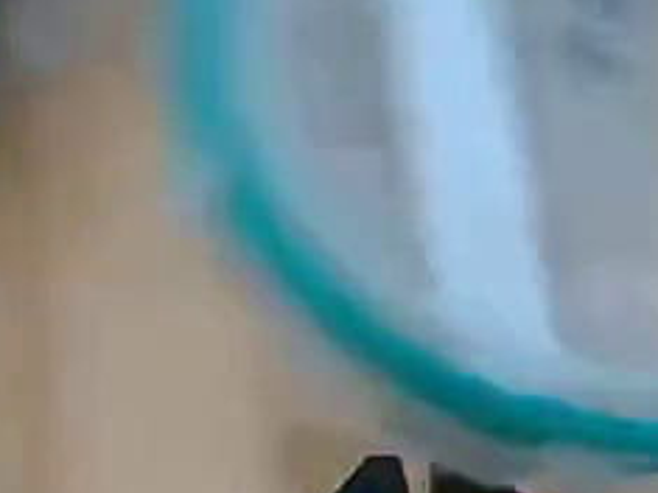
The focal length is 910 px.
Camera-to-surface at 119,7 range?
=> Approx. 23.1 cm.
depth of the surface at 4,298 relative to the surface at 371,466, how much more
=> Approx. 9.7 cm.
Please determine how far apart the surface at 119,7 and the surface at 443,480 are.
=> Approx. 17.0 cm.
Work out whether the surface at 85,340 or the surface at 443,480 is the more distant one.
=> The surface at 85,340.
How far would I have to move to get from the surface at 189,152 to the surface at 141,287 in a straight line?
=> Approx. 3.5 cm.
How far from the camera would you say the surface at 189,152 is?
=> Approx. 21.6 cm.
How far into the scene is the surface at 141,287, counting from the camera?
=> Approx. 20.2 cm.
